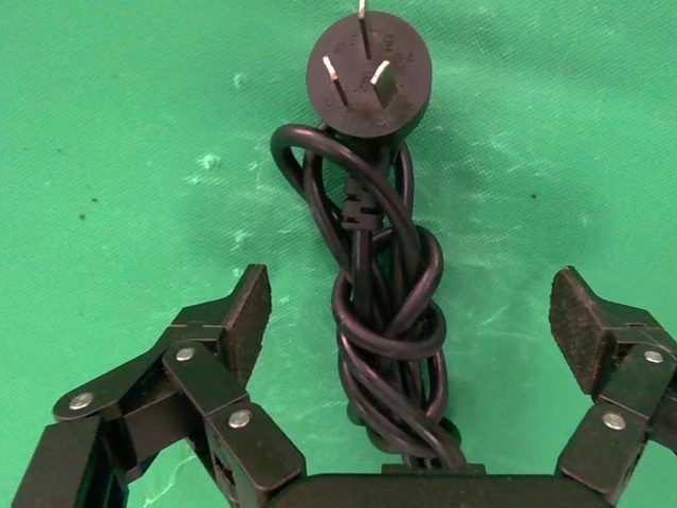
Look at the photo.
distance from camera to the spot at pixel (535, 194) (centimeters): 16.3
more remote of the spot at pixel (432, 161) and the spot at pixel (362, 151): spot at pixel (432, 161)
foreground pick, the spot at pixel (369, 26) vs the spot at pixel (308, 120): spot at pixel (369, 26)
